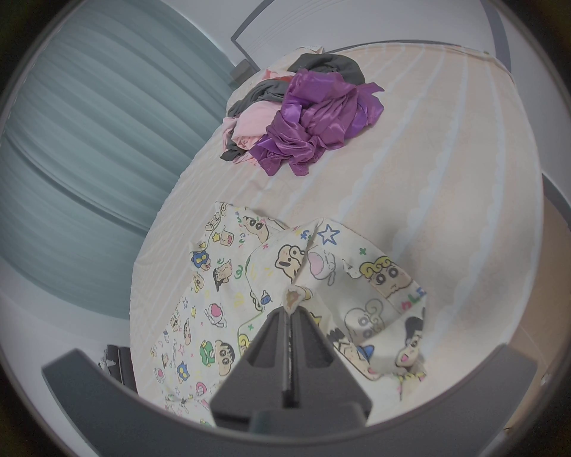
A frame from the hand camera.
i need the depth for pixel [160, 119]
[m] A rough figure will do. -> Pixel [160, 119] sits 0.85 meters from the camera.
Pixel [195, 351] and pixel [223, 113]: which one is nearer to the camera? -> Looking at pixel [195, 351] and pixel [223, 113], the camera sits closer to pixel [195, 351].
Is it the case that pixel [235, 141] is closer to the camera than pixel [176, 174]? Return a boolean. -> true
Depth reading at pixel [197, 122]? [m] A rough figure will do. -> The camera is separated from pixel [197, 122] by 1.05 meters.
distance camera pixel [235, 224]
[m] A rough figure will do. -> The distance between the camera and pixel [235, 224] comes out to 0.25 meters.
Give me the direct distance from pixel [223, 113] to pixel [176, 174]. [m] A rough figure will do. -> Pixel [176, 174] lies at a distance from pixel [223, 113] of about 0.70 meters.
